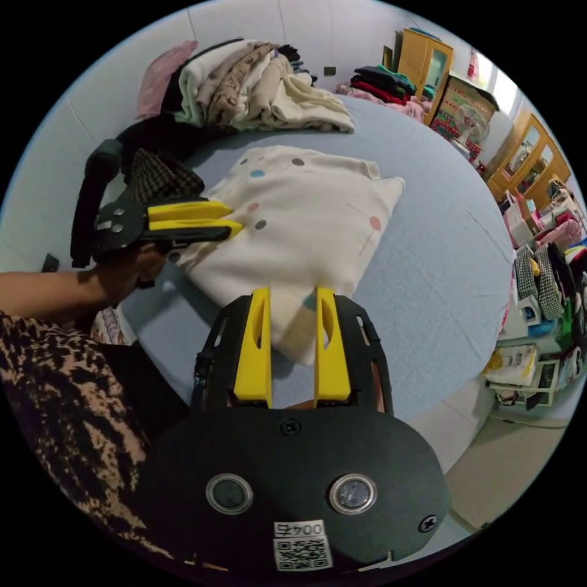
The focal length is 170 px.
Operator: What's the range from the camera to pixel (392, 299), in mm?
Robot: about 217 millimeters
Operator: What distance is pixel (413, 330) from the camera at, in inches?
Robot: about 8.0 inches
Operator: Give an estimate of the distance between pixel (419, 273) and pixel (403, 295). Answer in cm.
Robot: about 5.2 centimeters
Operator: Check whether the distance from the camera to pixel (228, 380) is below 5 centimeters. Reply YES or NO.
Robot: NO
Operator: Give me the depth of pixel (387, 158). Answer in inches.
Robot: about 12.0 inches
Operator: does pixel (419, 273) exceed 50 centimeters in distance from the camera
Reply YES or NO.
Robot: NO
